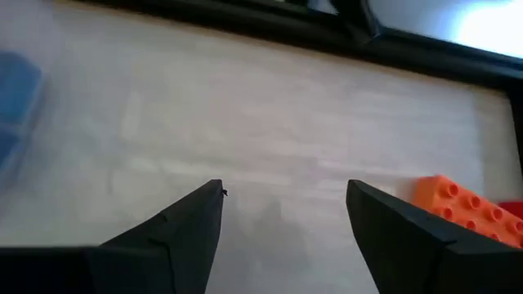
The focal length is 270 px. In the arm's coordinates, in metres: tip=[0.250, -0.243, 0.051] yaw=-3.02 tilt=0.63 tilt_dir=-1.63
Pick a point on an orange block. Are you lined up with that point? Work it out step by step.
Orange block: pixel (466, 207)
Spot straight below the gripper: (265, 199)
Offset right in the image ≈ 0.125 m
Offset up in the image ≈ -0.005 m
Image right, in the arm's axes = (cos(yaw), sin(yaw)) = (cos(-3.02), sin(-3.02)) = (-0.993, -0.121)
Image up, in the arm's axes = (-sin(yaw), cos(yaw)) = (0.121, -0.993)
Move = offset right * image right + offset up * image up = 0.125 * (-0.993, -0.121) + (-0.005) * (0.121, -0.993) = (-0.125, -0.010) m
New position = tip + move = (0.250, -0.243) + (-0.125, -0.010) = (0.125, -0.253) m
Length of the move = sqrt((-0.125)^2 + (-0.010)^2) = 0.125 m
Lined up (within 0.02 m)? 0.125 >= 0.02, so no
